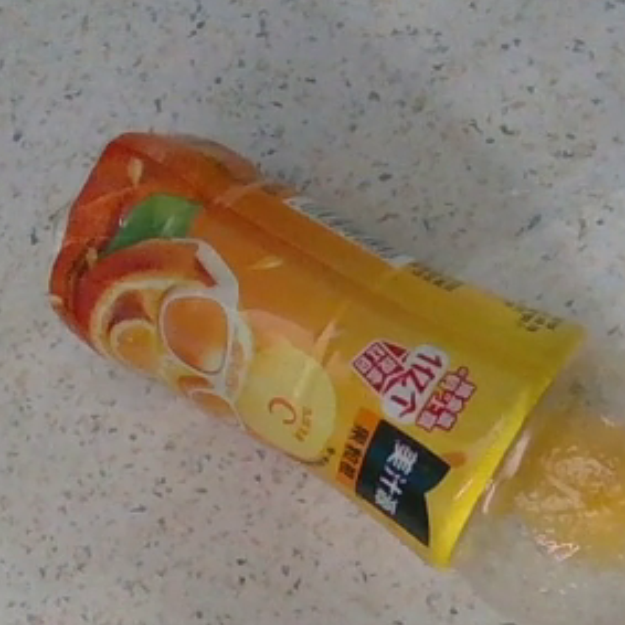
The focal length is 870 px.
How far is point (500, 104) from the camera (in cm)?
23.6
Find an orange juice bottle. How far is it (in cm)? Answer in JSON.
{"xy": [546, 464], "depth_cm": 16.9}
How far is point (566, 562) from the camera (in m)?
0.171
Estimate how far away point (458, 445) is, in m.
0.173
